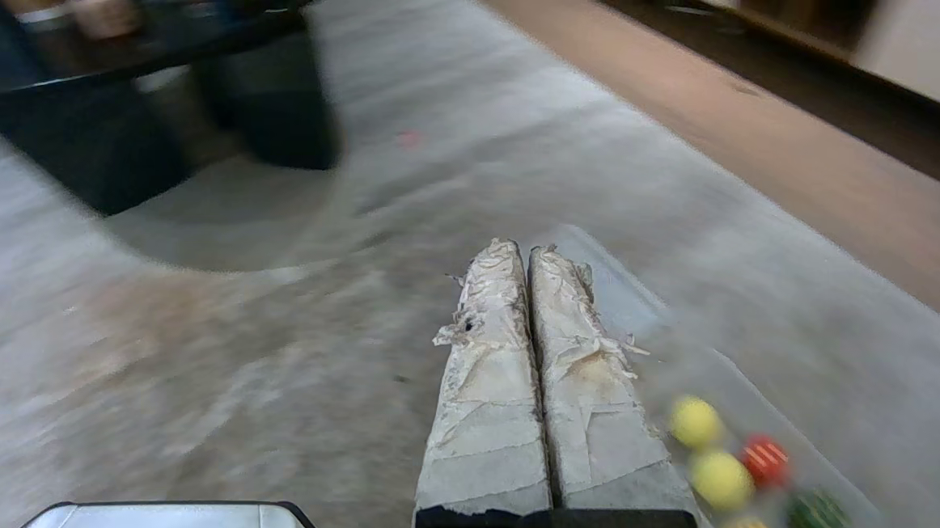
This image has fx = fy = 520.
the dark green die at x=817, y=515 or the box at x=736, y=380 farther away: The box
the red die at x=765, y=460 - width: 51 mm
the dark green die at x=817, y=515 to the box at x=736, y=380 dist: 217 mm
